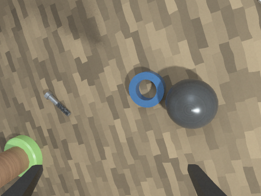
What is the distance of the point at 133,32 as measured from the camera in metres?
0.31

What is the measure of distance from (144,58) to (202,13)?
10.1cm

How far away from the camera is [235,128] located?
29.5 cm

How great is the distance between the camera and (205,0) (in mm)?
272

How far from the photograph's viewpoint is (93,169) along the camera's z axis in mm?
390

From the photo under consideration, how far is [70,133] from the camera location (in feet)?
1.28

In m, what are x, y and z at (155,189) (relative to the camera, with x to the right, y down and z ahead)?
(0.043, 0.157, 0.356)

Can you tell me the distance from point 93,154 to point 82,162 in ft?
0.10

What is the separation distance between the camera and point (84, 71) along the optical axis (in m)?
0.35

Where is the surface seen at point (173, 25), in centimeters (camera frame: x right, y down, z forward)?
(6.1, -10.4, 29.1)

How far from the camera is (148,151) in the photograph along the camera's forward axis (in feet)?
1.13

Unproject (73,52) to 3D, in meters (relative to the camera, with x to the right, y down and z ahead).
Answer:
(-0.102, -0.080, 0.352)

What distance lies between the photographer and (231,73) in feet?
0.92

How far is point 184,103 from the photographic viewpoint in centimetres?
24.5

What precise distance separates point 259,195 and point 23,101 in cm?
44.2
